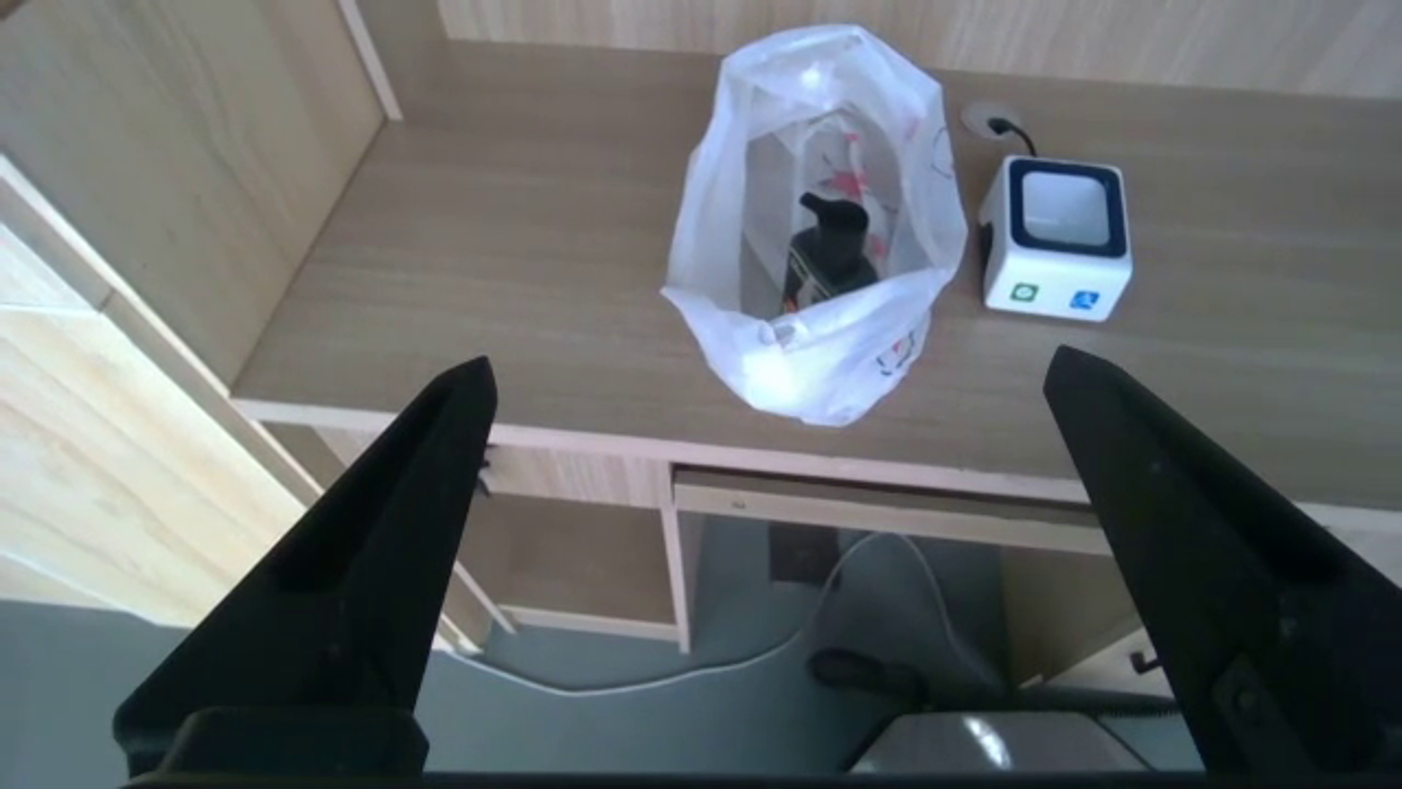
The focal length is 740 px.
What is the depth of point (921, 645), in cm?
109.3
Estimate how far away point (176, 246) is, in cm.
46.1
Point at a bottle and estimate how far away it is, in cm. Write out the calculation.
Position in the image: (829, 266)
Opposite edges: (789, 251), (871, 263)
Size in the image = sqrt((871 - 789)^2 + (263 - 251)^2) = 83 px
True size: about 5.2 cm
Distance = focal length * true size / size in the image = 740 * 5.2 / 83 = 46.4 cm
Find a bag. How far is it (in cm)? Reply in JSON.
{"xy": [824, 128], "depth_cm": 65.4}
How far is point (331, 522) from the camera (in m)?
0.090
